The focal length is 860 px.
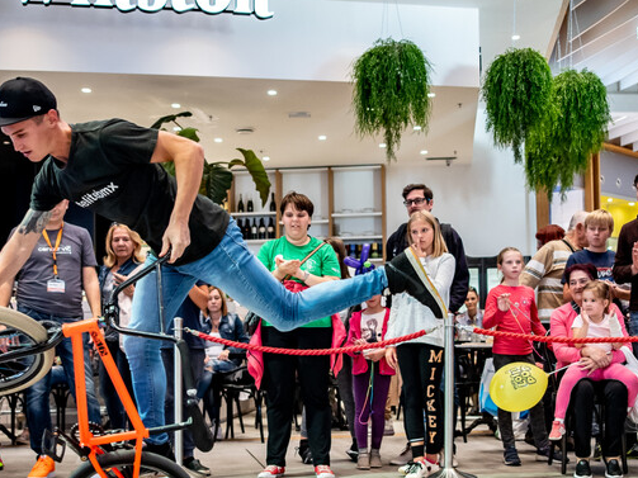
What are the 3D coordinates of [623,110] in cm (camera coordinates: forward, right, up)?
(1533, 548, 230)

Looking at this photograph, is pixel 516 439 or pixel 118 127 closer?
pixel 118 127

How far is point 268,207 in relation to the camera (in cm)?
1264

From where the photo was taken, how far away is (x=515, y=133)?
7.63 metres

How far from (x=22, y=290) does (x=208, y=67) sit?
389 centimetres

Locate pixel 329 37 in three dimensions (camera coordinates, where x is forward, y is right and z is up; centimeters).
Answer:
(823, 10, 190)

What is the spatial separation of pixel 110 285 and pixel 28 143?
90.4 inches

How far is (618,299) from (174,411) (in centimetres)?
294

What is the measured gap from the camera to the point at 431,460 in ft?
13.9

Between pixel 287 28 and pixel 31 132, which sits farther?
pixel 287 28

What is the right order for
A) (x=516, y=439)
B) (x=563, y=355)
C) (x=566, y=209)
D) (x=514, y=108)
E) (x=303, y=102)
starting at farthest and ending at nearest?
(x=566, y=209)
(x=303, y=102)
(x=514, y=108)
(x=516, y=439)
(x=563, y=355)

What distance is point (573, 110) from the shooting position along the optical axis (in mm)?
8102

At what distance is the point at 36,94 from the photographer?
8.96ft

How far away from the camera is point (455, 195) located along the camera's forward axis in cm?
1210

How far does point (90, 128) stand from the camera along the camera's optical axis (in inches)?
112

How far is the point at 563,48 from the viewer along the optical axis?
12.2 metres

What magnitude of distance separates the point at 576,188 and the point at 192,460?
11.6 m

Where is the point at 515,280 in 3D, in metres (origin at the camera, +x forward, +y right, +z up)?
(5.33, 1.23, -0.26)

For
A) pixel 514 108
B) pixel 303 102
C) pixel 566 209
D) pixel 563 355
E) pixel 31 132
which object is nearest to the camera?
pixel 31 132

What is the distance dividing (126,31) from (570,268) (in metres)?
4.82

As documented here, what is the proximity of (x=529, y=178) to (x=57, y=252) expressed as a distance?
5.25 m

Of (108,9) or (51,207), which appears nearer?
(51,207)

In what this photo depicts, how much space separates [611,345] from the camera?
4246mm
